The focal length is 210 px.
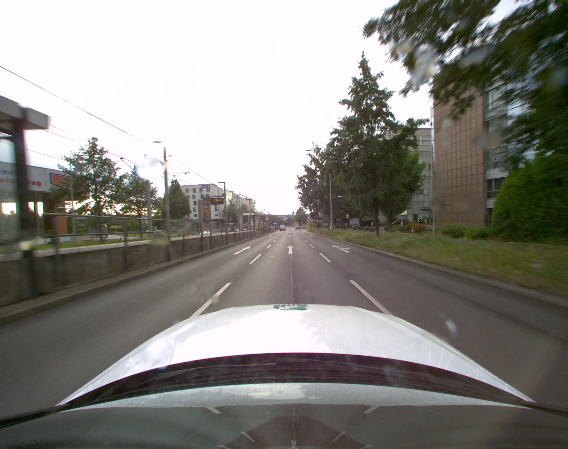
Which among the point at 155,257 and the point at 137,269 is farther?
the point at 155,257

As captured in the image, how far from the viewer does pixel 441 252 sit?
7.95 metres

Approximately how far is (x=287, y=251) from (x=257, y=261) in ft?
11.6

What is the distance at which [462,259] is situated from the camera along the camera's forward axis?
6.78 m

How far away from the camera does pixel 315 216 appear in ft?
157

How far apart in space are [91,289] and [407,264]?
946 centimetres

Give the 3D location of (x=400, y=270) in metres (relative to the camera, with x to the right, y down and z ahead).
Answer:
(3.67, 1.51, 6.90)

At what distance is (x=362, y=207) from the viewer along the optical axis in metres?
15.0

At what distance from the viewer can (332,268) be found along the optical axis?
7.43 meters

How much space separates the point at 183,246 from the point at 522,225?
58.3 ft

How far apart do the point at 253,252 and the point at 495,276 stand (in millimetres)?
10229

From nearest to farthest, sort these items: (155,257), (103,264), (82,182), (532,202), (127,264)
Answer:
(103,264)
(127,264)
(155,257)
(532,202)
(82,182)

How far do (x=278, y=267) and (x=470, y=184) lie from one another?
32614 millimetres

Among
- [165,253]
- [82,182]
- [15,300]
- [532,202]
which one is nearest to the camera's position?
[15,300]

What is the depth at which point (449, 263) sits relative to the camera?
6.84 metres

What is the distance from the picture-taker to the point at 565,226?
9563mm

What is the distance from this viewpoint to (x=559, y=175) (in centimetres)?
400

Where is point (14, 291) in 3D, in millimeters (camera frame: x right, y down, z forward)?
(-5200, 1288, 4044)

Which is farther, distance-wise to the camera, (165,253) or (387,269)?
(165,253)

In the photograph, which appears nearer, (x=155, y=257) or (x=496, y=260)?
(x=496, y=260)

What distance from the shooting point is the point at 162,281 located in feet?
19.9

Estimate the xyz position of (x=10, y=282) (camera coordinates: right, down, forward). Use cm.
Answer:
(-524, 111, 402)

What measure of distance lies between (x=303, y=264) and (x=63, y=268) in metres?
6.79
